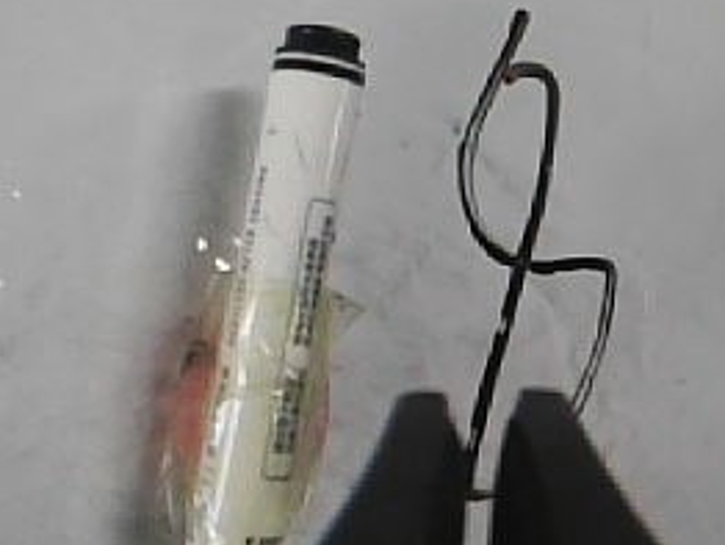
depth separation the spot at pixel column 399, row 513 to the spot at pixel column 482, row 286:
190 millimeters
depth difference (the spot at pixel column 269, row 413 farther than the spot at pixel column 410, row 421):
111 millimeters
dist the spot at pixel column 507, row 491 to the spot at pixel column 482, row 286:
186 millimeters
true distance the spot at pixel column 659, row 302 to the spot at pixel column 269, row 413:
131 millimeters
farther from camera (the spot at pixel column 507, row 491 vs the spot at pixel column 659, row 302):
the spot at pixel column 659, row 302
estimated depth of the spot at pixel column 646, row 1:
312 millimeters
